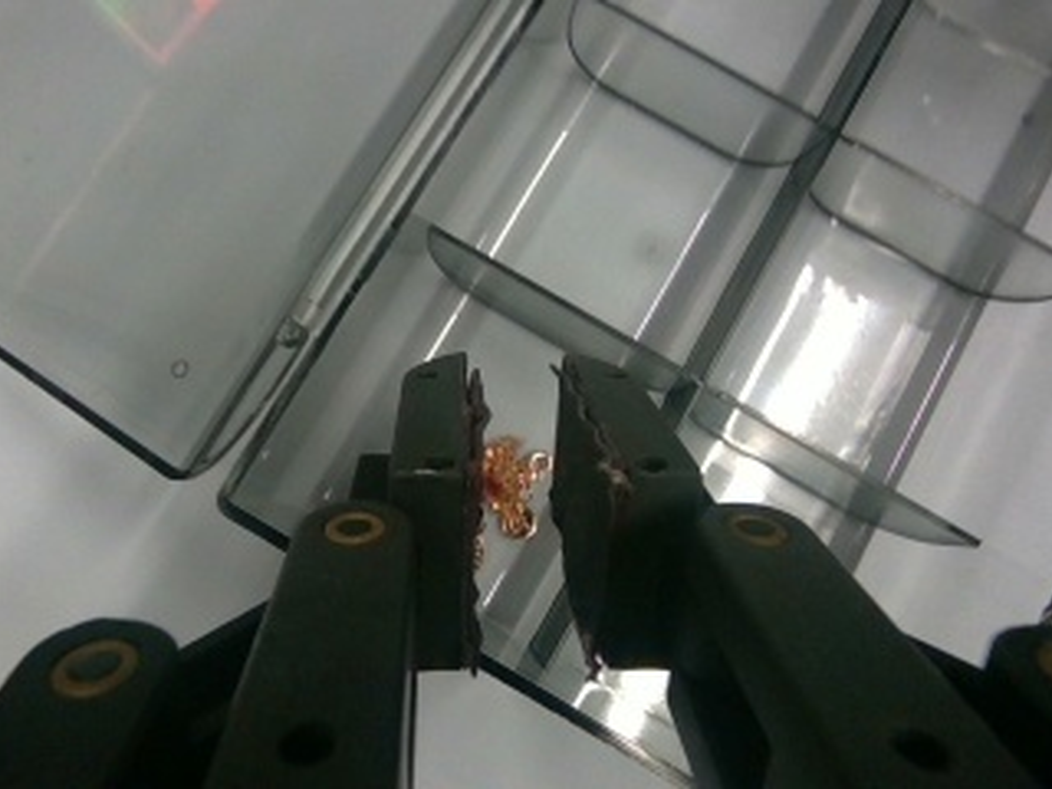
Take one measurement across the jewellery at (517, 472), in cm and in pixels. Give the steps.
Real size: about 2.1 cm
Opposite edges: (517, 438), (517, 537)
Size in the image = 537 - 438 = 99 px
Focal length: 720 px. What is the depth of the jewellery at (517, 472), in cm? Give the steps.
Distance = focal length * real size / size in the image = 720 * 2.1 / 99 = 15.3 cm
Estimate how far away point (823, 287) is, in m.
0.16
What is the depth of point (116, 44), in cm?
16.7
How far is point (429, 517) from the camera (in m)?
0.08
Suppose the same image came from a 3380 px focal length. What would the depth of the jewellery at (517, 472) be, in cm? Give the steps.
Distance = focal length * real size / size in the image = 3380 * 2.1 / 99 = 71.7 cm
